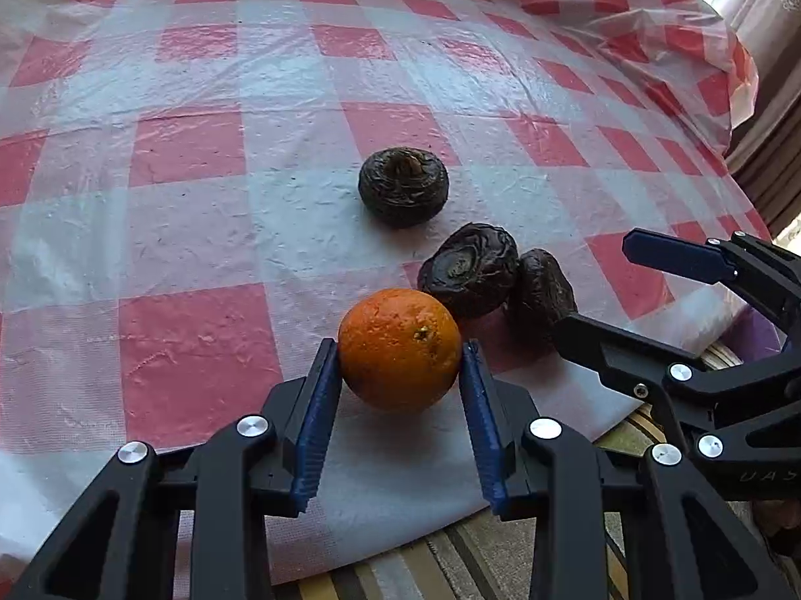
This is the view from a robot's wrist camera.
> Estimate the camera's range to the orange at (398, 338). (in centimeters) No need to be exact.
Estimated at 11 cm.
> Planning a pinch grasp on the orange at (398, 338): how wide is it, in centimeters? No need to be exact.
I'd say 3 cm.
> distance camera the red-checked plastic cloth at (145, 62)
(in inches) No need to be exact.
Estimated at 8 in.
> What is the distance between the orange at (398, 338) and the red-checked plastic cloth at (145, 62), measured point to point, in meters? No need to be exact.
I get 0.24 m.
